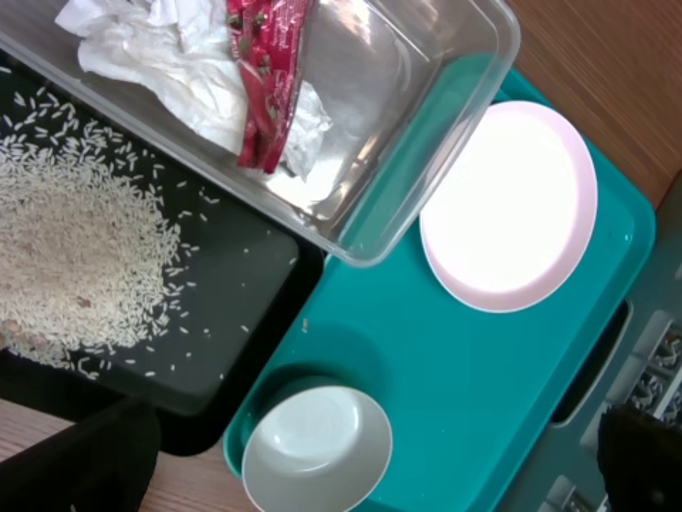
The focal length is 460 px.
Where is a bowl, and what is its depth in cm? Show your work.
Pixel: (510, 211)
Edge pixels: (460, 299), (571, 125)
Apparent size = √((571 − 460)² + (299 − 125)²) = 206 px
True size ≈ 18.3 cm
Depth = focal length × true size / apparent size = 460 × 18.3 / 206 = 40.9 cm
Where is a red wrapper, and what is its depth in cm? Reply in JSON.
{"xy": [267, 22], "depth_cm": 28.4}
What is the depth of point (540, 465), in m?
0.478
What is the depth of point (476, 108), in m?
0.289
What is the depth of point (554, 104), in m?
0.428
